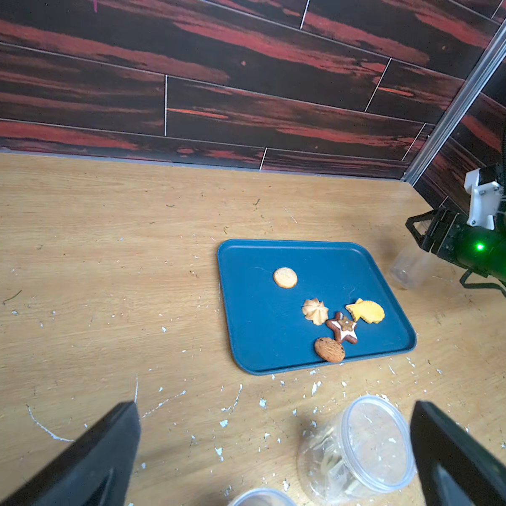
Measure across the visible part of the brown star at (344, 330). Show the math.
Physical size ≈ 4.8 cm
Edges: (328, 320), (356, 338)
Apparent size = √((356 - 328)² + (338 - 320)²) = 33 px
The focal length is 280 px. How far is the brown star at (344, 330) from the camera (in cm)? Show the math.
Depth = focal length · physical size / apparent size = 280 · 4.8 / 33 = 40.7 cm
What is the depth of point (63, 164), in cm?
50.1
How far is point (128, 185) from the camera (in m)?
0.51
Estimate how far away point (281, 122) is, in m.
0.62
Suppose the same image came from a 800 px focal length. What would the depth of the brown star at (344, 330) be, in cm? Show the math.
Depth = focal length · physical size / apparent size = 800 · 4.8 / 33 = 116.4 cm
